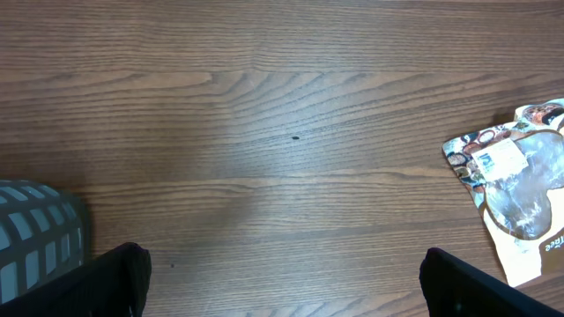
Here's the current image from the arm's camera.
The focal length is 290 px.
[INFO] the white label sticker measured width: 0.051 metres
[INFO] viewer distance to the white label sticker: 0.351 metres
